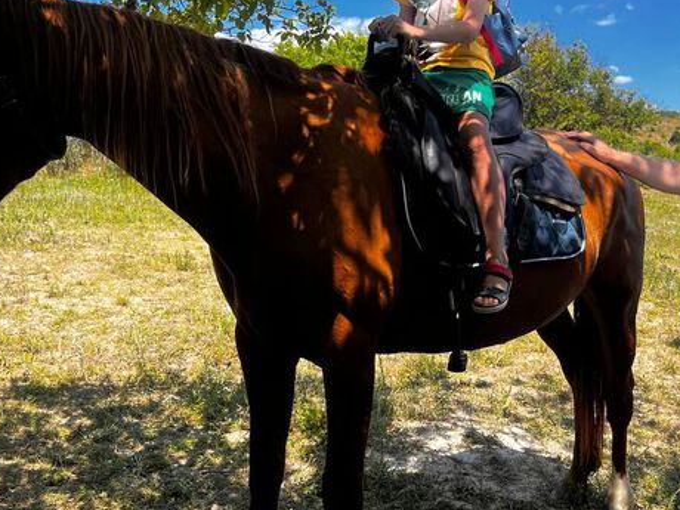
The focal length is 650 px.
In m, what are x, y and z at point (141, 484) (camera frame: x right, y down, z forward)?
(-1.19, 1.37, 3.93)

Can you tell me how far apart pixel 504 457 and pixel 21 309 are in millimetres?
5552

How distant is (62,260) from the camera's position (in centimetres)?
941

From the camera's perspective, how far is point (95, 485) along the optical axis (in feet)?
12.8

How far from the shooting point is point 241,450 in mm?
4357

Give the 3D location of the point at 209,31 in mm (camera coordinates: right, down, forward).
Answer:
(-905, -1548, 4463)

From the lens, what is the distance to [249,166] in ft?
7.09

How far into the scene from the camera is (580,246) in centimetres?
290

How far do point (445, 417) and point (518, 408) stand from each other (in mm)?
652

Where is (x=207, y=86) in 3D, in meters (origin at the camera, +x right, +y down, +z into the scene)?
(-0.43, -0.55, 2.12)

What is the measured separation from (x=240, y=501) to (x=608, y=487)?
7.00 ft

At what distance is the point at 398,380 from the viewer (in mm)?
5644

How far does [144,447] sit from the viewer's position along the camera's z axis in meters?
4.40

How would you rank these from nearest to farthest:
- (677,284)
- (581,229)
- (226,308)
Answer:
(581,229), (226,308), (677,284)

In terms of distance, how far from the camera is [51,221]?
12.1m

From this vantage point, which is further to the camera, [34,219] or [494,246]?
[34,219]

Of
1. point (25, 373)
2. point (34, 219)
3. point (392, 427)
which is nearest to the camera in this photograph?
point (392, 427)

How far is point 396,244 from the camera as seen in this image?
7.83 feet

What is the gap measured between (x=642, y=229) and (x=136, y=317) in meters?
5.41

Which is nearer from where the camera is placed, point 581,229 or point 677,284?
point 581,229

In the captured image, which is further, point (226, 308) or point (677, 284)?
point (677, 284)

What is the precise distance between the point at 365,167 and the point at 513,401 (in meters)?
3.48

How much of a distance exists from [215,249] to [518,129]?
5.06 feet
